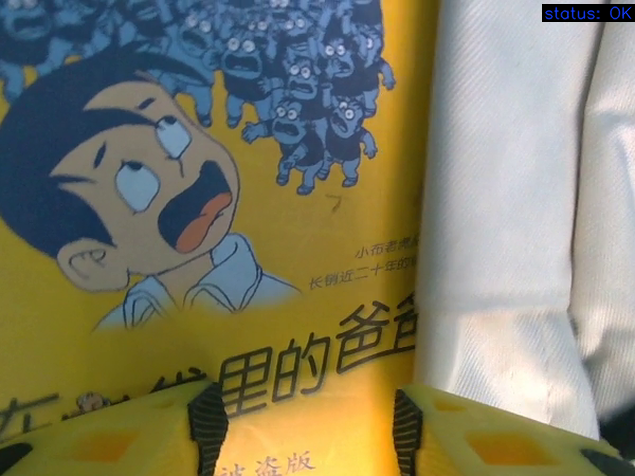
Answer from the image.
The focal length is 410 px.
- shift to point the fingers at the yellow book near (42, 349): Left: 4.9 centimetres, up: 2.2 centimetres.
